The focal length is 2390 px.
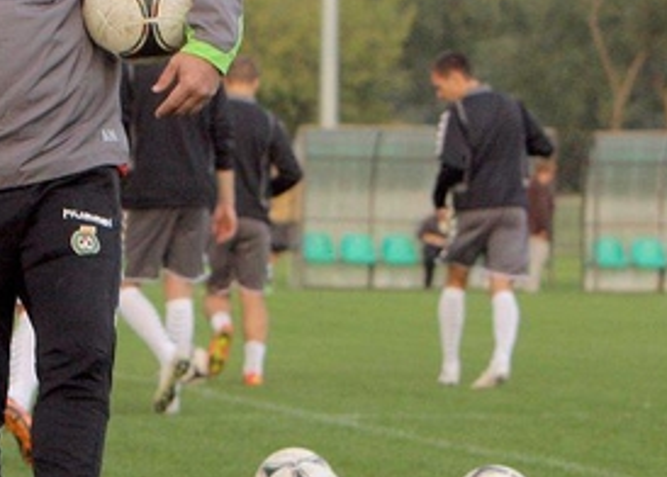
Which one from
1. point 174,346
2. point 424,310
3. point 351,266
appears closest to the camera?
point 174,346

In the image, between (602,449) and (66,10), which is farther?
(602,449)

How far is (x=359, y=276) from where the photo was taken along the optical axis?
3854 centimetres

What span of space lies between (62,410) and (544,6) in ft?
240

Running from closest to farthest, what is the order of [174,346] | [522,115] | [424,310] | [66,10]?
1. [66,10]
2. [174,346]
3. [522,115]
4. [424,310]

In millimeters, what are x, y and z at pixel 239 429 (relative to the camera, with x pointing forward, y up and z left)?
(12604, -1007, 494)

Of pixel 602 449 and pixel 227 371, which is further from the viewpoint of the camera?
pixel 227 371

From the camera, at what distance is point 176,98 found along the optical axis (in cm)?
573

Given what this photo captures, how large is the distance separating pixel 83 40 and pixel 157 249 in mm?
8082

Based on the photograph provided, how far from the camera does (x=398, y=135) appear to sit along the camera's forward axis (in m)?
38.9

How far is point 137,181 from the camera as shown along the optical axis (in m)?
13.9

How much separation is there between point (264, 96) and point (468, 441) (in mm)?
60067

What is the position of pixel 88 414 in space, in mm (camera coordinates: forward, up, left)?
(5778, -427, 592)

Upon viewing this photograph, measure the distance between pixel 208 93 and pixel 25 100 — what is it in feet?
1.49

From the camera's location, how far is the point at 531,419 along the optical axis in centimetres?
1342

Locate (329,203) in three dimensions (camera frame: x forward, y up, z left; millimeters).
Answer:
(38797, 573, 60)

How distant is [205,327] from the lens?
23.5 metres

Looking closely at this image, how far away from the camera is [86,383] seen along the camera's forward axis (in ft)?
19.0

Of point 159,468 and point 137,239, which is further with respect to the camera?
point 137,239

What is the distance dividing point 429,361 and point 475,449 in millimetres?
7437

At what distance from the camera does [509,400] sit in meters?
14.9

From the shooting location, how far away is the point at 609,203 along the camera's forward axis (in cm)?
3867

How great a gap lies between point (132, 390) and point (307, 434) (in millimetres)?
3483
